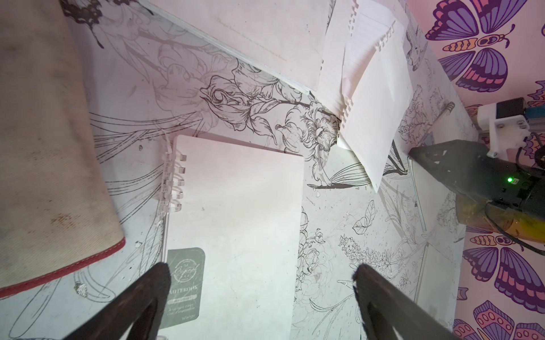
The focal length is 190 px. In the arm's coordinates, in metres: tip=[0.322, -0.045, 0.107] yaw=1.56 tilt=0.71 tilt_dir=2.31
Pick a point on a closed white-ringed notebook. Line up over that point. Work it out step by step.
Closed white-ringed notebook: pixel (236, 206)
Spot straight below the gripper: (209, 225)
Error right in the image ≈ 0.027 m
Error up in the image ≈ 0.013 m
Image right, in the arm's axes = (cos(yaw), sin(yaw)) = (cos(1.56), sin(1.56)) = (0.011, 1.000)
Image up, in the arm's axes = (-sin(yaw), cos(yaw)) = (-1.000, 0.011)
Move = error right × image right + error up × image up = 0.027 × (0.011, 1.000) + 0.013 × (-1.000, 0.011) = (-0.013, 0.027) m
Goal = tip + move = (0.322, -0.045) + (-0.013, 0.027) = (0.309, -0.018) m
Length of the move = √((-0.013)² + 0.027²) = 0.030 m
Lined up already (within 0.02 m)? 0.030 ≥ 0.02, so no
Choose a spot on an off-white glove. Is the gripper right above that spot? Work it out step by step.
Off-white glove: pixel (44, 147)
Spot straight below the gripper: (209, 225)
Error right in the image ≈ -0.099 m
Error up in the image ≈ 0.061 m
Image right, in the arm's axes = (cos(yaw), sin(yaw)) = (cos(1.56), sin(1.56)) = (0.011, 1.000)
Image up, in the arm's axes = (-sin(yaw), cos(yaw)) = (-1.000, 0.011)
Move = error right × image right + error up × image up = -0.099 × (0.011, 1.000) + 0.061 × (-1.000, 0.011) = (-0.062, -0.098) m
Goal = tip + move = (0.322, -0.045) + (-0.062, -0.098) = (0.260, -0.143) m
Length of the move = √((-0.062)² + (-0.098)²) = 0.116 m
Lined up (within 0.02 m)? 0.116 ≥ 0.02, so no
